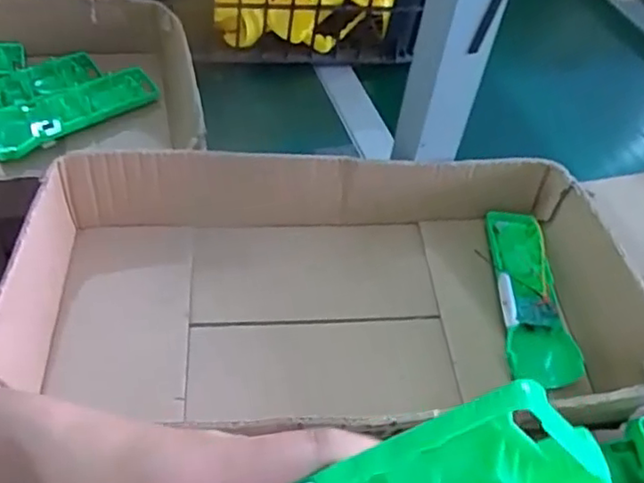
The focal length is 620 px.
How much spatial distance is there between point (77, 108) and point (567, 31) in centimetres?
87.0

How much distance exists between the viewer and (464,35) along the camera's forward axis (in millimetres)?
455

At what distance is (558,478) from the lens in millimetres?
178

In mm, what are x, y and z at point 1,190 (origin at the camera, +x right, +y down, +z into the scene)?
(-253, -40, 481)

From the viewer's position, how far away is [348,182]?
0.528 m

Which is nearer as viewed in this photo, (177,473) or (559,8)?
(177,473)

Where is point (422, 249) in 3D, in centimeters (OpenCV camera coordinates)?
(8.6, 0.8, 54.3)

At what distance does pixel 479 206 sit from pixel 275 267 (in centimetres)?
18.8

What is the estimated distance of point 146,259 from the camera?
500 millimetres

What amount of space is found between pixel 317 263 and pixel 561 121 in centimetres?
93.7

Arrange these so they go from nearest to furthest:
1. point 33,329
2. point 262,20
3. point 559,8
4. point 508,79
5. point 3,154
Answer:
point 33,329 < point 3,154 < point 262,20 < point 559,8 < point 508,79

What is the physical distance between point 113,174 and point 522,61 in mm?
903

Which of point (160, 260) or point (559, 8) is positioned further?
point (559, 8)

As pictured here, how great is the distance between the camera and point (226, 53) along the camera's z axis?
706 millimetres

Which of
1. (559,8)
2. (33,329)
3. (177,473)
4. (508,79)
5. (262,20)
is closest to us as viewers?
(177,473)

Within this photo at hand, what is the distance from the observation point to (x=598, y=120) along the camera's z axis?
1.291 meters

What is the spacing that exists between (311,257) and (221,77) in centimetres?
27.6

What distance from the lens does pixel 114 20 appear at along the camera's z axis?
62.3 centimetres

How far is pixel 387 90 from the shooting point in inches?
30.18

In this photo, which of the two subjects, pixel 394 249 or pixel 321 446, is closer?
pixel 321 446

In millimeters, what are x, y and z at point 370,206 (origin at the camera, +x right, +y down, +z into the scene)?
(42, -30, 546)

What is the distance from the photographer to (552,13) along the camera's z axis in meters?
1.075

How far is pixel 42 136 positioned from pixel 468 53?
0.378 metres
